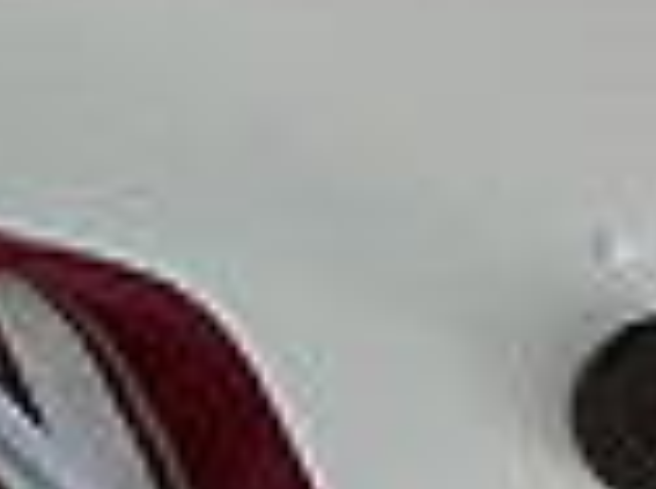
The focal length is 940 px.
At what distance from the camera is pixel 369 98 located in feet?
0.812

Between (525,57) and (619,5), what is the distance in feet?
0.101

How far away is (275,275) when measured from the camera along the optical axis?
22.8cm

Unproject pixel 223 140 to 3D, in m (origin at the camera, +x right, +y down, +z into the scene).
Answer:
(-0.027, -0.026, 0.240)

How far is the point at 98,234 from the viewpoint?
22.8 centimetres

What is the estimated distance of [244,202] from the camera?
23.4cm

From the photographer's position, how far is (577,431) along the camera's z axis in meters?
0.222

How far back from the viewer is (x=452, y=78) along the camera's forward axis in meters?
0.252

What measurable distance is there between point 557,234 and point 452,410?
0.053m

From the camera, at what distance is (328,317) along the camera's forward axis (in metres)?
0.226

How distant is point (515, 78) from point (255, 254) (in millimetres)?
84

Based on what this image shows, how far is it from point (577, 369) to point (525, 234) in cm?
3.6

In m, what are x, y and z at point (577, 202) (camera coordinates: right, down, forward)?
(0.063, -0.010, 0.242)

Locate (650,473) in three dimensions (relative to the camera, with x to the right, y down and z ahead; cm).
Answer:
(7.6, 5.5, 22.1)

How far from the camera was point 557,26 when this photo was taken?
0.851 ft

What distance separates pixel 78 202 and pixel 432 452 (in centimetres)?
10.5

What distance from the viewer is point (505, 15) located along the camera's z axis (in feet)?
0.850

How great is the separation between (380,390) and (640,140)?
0.314 feet
